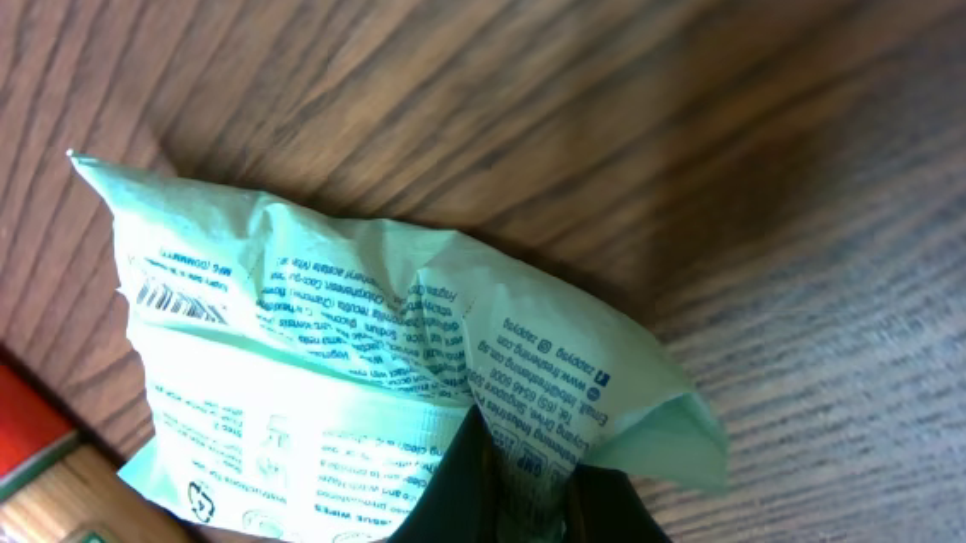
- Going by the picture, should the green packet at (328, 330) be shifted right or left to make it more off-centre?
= left
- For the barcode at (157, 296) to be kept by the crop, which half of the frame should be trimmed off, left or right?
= right
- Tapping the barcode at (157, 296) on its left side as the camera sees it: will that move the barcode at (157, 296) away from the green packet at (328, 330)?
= no
